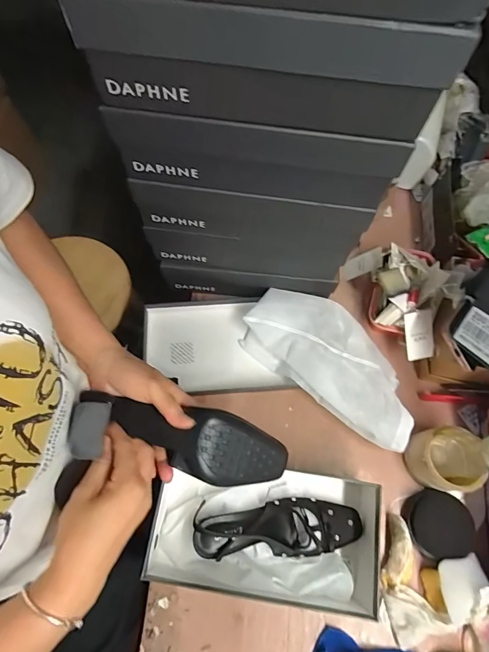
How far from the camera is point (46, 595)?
282 millimetres

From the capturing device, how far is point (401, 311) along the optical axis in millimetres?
594

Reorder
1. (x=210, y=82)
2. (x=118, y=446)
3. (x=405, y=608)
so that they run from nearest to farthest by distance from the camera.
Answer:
(x=210, y=82)
(x=118, y=446)
(x=405, y=608)

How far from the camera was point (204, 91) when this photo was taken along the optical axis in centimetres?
32.4

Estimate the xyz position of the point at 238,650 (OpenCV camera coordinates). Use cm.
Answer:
(-0.9, 44.0, 50.7)

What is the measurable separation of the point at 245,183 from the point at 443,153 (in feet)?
2.17

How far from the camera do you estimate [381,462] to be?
596mm

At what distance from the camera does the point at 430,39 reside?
0.26 m

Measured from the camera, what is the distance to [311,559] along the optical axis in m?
0.52

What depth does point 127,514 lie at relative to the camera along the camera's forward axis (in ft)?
1.02

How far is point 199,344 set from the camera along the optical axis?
2.184 ft

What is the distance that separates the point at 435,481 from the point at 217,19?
601 millimetres

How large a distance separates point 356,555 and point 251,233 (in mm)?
485

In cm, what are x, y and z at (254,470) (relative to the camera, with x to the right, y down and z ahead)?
(1.1, 16.0, 41.3)

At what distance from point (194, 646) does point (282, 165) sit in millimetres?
622

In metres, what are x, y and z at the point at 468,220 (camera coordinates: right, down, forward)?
(0.385, -0.180, 0.641)

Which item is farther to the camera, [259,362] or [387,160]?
[259,362]

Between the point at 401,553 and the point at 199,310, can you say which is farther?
the point at 199,310

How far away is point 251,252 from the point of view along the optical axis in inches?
22.01

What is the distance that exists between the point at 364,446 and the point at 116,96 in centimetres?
57.2

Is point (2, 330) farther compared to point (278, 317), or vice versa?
point (278, 317)

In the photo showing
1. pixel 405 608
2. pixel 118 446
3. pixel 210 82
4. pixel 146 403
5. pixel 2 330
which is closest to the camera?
pixel 2 330

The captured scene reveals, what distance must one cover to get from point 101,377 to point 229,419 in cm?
14.3
